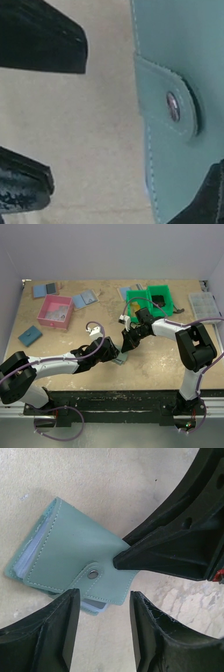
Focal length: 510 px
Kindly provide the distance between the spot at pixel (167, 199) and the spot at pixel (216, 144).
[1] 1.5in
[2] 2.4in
[1]
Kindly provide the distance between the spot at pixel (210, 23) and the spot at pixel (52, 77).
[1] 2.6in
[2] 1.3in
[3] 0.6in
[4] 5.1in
[4]
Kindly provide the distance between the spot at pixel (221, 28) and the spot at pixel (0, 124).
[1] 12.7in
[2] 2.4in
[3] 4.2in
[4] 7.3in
[4]
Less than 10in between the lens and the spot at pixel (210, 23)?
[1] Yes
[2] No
[1]
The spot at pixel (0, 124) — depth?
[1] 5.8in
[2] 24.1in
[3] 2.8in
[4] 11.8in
[4]
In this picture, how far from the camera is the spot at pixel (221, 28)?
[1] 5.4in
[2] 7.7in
[1]
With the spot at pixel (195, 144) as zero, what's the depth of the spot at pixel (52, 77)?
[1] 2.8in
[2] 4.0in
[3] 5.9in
[2]
